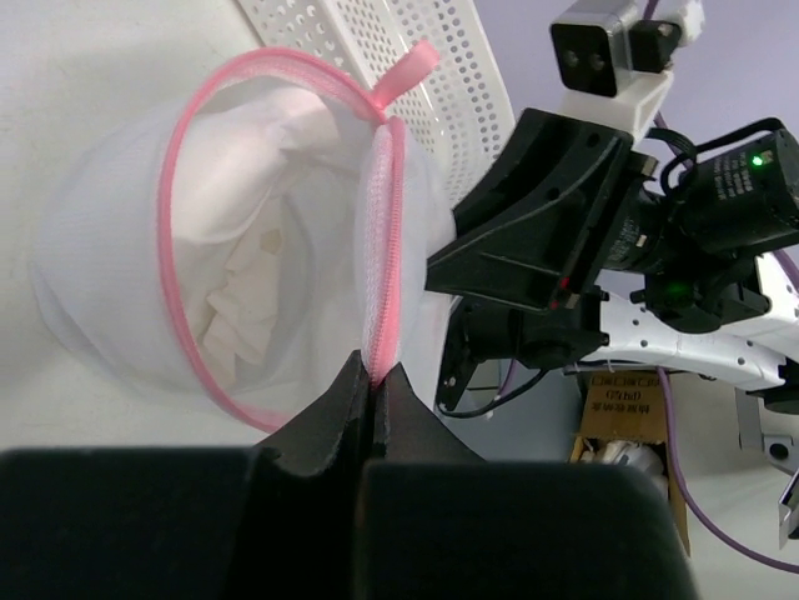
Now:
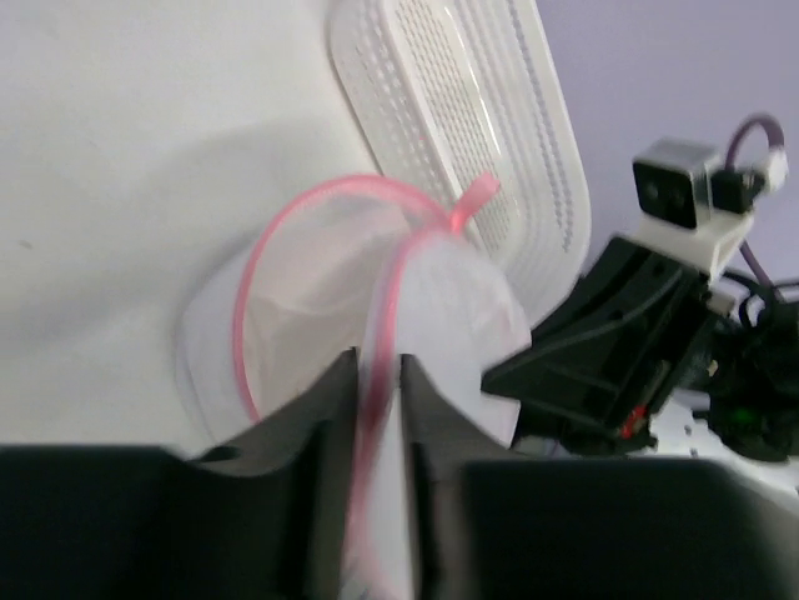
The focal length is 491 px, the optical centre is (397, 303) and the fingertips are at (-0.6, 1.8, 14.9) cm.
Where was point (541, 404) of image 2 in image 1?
[485, 296]
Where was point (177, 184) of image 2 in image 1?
[43, 101]
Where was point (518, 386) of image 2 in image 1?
[457, 280]
